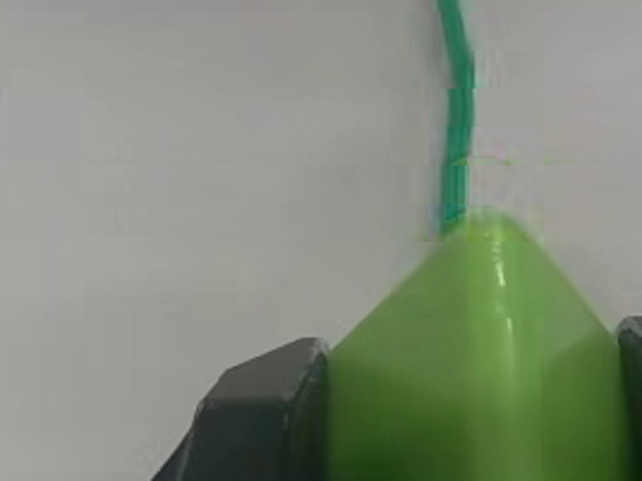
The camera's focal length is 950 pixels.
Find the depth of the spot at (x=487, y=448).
7.5 cm
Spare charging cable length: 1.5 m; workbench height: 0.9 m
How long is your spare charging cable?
The spare charging cable is 1.5 m long.
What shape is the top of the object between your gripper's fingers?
It tapers upward to a rounded point, like a cone or a triangle.
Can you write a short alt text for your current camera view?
A shiny green object with a pointed top sits between dark gripper fingers, below a thin teal strip on a pale grey surface.
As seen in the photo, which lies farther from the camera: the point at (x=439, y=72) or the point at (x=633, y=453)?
The point at (x=439, y=72)
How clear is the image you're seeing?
Blurry, with blocky compression artifacts
